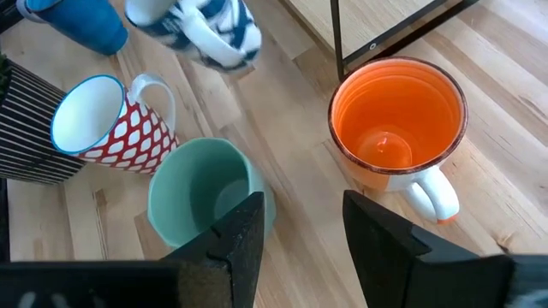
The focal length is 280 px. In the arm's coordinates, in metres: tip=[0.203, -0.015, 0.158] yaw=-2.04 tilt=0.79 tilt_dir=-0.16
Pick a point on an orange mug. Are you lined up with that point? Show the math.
Orange mug: at (398, 128)
Spot straight below the gripper: (343, 240)
Error right in the picture ≈ 0.061 m
Error up in the picture ≈ 0.097 m
Picture right, in the arm's axes = (cos(yaw), sin(yaw)) = (cos(-2.04), sin(-2.04)) = (-0.452, -0.892)
Picture up, in the arm's axes = (-sin(yaw), cos(yaw)) = (0.892, -0.452)
Move = error right · picture right + error up · picture up = 0.061 · (-0.452, -0.892) + 0.097 · (0.892, -0.452) = (0.059, -0.098) m
Goal = tip + move = (0.203, -0.015) + (0.059, -0.098) = (0.262, -0.113) m
Length of the move = √(0.059² + (-0.098)²) = 0.114 m
Lined up (within 0.02 m)? 0.114 ≥ 0.02, so no
